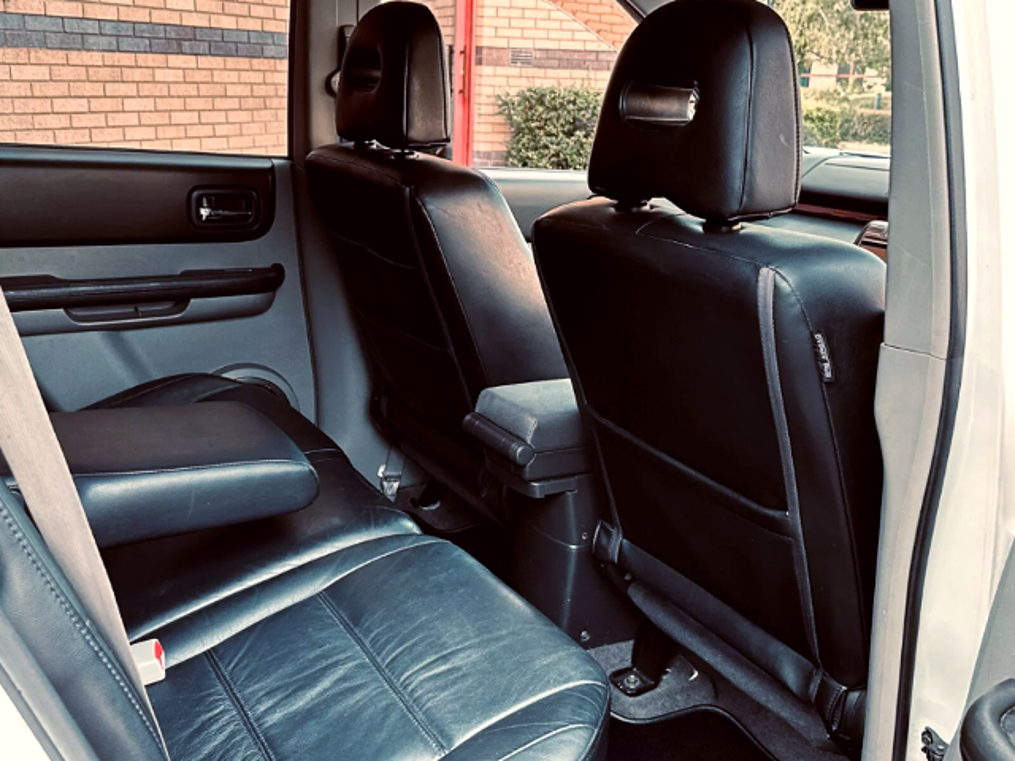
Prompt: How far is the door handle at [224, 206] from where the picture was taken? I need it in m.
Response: 2.50m

